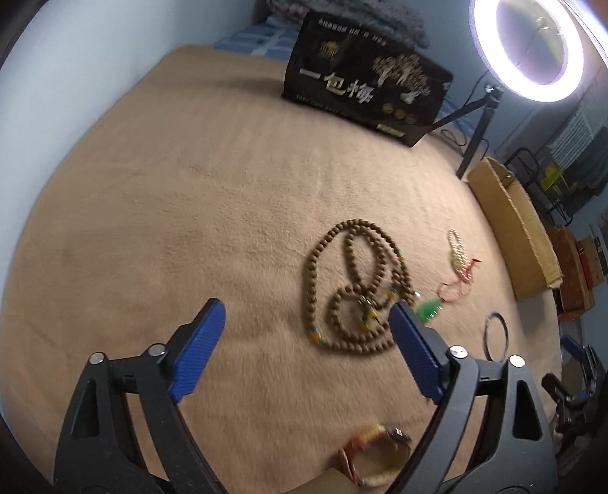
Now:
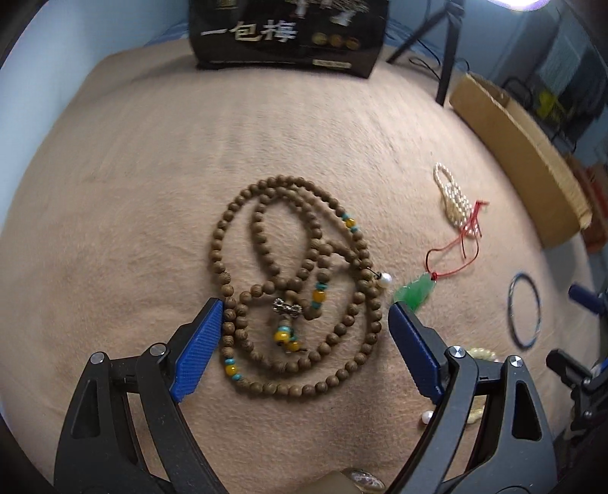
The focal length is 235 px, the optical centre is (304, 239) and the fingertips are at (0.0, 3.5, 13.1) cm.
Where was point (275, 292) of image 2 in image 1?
[360, 291]
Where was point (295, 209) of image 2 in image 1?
[369, 243]
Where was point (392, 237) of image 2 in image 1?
[421, 272]
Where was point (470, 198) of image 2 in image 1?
[469, 256]
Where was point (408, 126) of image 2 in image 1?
[436, 196]
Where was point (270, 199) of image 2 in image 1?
[356, 232]
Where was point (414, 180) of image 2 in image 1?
[436, 237]
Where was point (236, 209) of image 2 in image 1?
[333, 234]
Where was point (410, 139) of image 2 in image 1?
[436, 207]
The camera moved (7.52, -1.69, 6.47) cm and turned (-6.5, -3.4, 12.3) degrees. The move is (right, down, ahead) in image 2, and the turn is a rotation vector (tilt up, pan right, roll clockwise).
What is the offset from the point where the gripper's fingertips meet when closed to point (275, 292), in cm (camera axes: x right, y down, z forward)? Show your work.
Same point in image 1: (360, 291)
Lens distortion: small
With the camera's turn undone = (360, 291) rotated by (6.5, 3.4, -12.3) degrees = (381, 250)
Parallax in x = 381 - 275 = 106 px
Pixels from centre = 381 - 304 = 77 px
Depth = (focal length * move right - pixels from centre * move ahead) / parallax = (235 * 7.52 - 77 * 6.47) / 106 = (1767.2 - 498.19) / 106 = 1269.01 / 106 = 12.0 cm
Right of the camera = (x - centre x) * depth / focal length = (275 - 304) * 12.0 / 235 = -1.5 cm
Down from the camera = (y - centre y) * depth / focal length = (292 - 239) * 12.0 / 235 = 2.7 cm
Offset = (right, down, depth) - fingertips = (-1.5, 2.7, 12.0) - (0.0, 3.5, 13.1) = (-1.5, -0.8, -1.1) cm
Between the fingers? yes
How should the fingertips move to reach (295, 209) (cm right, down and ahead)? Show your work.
Same point in image 1: (369, 243)
Lens distortion: small
With the camera's turn undone = (369, 243) rotated by (6.5, 3.4, -12.3) degrees = (381, 200)
Parallax in x = 381 - 295 = 86 px
Pixels from centre = 381 - 304 = 77 px
Depth = (focal length * move right - pixels from centre * move ahead) / parallax = (235 * 7.52 - 77 * 6.47) / 86 = (1767.2 - 498.19) / 86 = 1269.01 / 86 = 14.8 cm
Right of the camera = (x - centre x) * depth / focal length = (295 - 304) * 14.8 / 235 = -0.6 cm
Down from the camera = (y - centre y) * depth / focal length = (209 - 239) * 14.8 / 235 = -1.9 cm
Offset = (right, down, depth) - fingertips = (-0.6, -1.9, 14.8) - (0.0, 3.5, 13.1) = (-0.6, -5.4, 1.7) cm
Between the fingers? no
